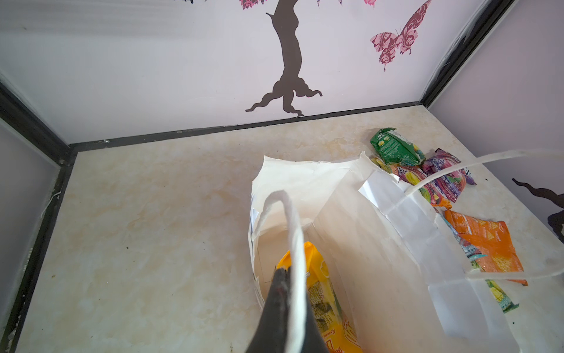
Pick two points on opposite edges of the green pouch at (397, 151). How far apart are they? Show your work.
True size ≈ 13.1 cm
Edges: (377, 133), (413, 165)
Apparent size = √((413 − 377)² + (165 − 133)²) = 48 px
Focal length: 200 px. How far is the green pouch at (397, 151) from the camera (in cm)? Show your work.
Depth = focal length × true size ÷ apparent size = 200 × 13.1 ÷ 48 = 54.6 cm
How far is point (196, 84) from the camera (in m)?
0.482
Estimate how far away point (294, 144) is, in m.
0.568
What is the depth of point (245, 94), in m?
0.547
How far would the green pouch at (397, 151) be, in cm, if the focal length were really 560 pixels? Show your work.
Depth = focal length × true size ÷ apparent size = 560 × 13.1 ÷ 48 = 152.8 cm
